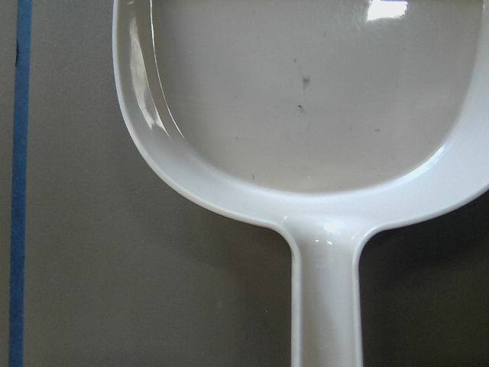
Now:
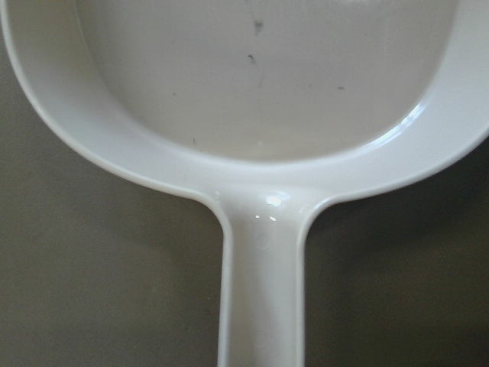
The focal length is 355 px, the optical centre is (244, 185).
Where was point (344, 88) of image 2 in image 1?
[380, 130]
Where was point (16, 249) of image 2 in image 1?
[105, 268]
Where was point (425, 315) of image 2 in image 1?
[458, 326]
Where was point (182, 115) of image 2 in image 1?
[244, 156]
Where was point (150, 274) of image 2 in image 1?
[216, 289]
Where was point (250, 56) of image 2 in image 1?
[299, 106]
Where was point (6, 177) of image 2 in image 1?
[98, 208]
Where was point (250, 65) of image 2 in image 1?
[300, 113]
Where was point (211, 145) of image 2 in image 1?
[268, 180]
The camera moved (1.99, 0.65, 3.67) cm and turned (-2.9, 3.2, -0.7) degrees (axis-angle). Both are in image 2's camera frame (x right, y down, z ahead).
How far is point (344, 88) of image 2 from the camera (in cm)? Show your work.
Same point in image 1: (380, 130)
Lens distortion: small
Corrected for the turn = (380, 130) rotated by (2.9, -3.2, 0.7) degrees = (360, 114)
Parallax in y = 114 - 88 = 26 px
Pixels from centre = 114 - 185 = -71 px
Depth = (focal length * move down - pixels from centre * move ahead) / parallax = (355 * 0.65 - (-71) * 3.67) / 26 = (230.75 - (-260.57)) / 26 = 491.32 / 26 = 18.9 cm
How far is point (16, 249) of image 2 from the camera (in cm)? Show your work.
Same point in image 1: (105, 268)
Lens distortion: small
Corrected for the turn = (105, 268) rotated by (2.9, -3.2, 0.7) degrees = (82, 249)
Parallax in x = 82 - 16 = 66 px
Pixels from centre = 82 - 244 = -162 px
Depth = (focal length * move right - pixels from centre * move ahead) / parallax = (355 * 1.99 - (-162) * 3.67) / 66 = (706.45 - (-594.54)) / 66 = 1300.99 / 66 = 19.7 cm
